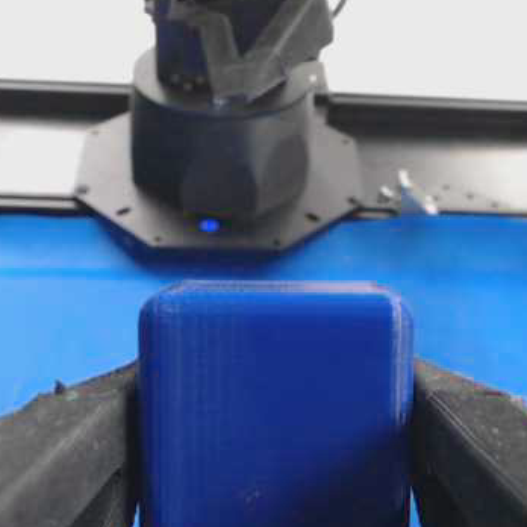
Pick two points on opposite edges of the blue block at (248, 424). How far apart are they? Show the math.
Physical size ~ 4.0 cm
Endpoints: (137, 424), (408, 424)
Size in pixels = 408 - 137 = 271 px
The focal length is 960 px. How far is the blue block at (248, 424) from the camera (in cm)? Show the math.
Distance = focal length * physical size / size in pixels = 960 * 4.0 / 271 = 14.2 cm
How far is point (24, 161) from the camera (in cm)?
73.4
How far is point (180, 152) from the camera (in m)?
0.626
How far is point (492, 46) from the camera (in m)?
0.939
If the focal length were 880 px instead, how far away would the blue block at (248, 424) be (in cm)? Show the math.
Distance = focal length * physical size / size in pixels = 880 * 4.0 / 271 = 13.0 cm
